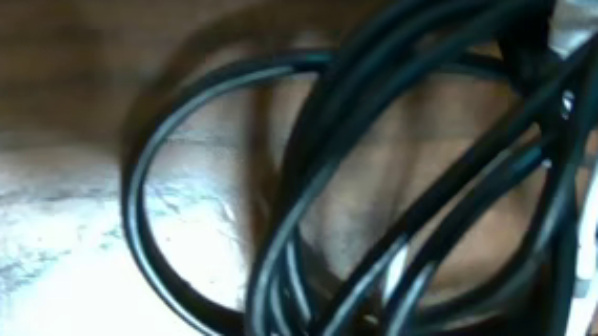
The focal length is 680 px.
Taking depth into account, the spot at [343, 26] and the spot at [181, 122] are 36 mm apart.
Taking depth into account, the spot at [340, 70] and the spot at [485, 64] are 32 mm apart.
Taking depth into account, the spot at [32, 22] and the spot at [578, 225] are 99 mm apart.
